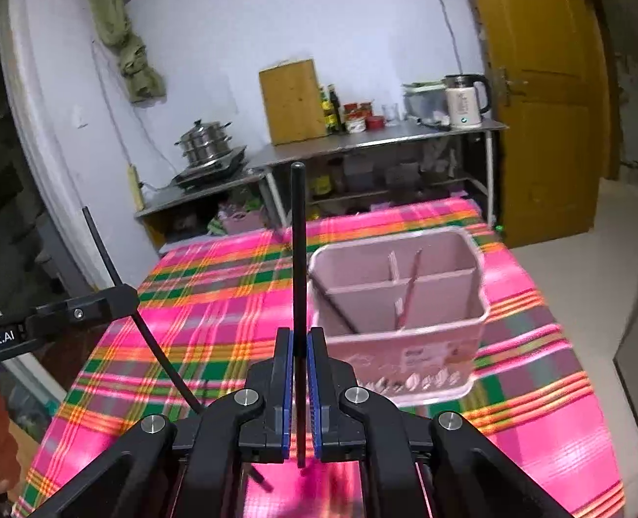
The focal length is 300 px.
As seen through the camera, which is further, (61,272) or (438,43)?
(61,272)

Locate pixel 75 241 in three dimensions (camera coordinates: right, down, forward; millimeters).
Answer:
(-1128, -86, 1063)

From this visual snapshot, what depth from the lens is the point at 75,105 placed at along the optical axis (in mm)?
911

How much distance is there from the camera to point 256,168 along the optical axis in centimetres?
124.5

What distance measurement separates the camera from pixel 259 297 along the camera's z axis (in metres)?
0.477

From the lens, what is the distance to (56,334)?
0.090 meters

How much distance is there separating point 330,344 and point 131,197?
150.3cm

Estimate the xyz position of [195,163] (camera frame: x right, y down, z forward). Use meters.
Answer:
(-0.606, -0.478, 1.360)

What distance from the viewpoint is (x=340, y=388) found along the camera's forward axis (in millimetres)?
84

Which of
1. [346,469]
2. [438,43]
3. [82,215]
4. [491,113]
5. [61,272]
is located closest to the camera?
[346,469]

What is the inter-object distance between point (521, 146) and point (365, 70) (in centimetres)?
89.0

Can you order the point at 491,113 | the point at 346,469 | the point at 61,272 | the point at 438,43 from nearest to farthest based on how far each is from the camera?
the point at 346,469, the point at 491,113, the point at 438,43, the point at 61,272

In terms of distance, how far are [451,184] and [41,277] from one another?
3662 millimetres

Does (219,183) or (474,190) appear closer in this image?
(219,183)

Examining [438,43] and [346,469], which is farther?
[438,43]

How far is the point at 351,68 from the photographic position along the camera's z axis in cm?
136.2

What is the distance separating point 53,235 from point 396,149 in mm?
2164

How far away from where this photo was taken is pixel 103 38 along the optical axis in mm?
983

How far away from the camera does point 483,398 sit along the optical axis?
24.8cm

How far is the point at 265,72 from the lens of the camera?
1.380m

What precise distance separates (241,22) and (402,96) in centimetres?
97.7

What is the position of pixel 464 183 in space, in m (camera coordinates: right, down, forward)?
(0.807, -0.417, 1.490)

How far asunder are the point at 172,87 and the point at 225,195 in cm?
81.2
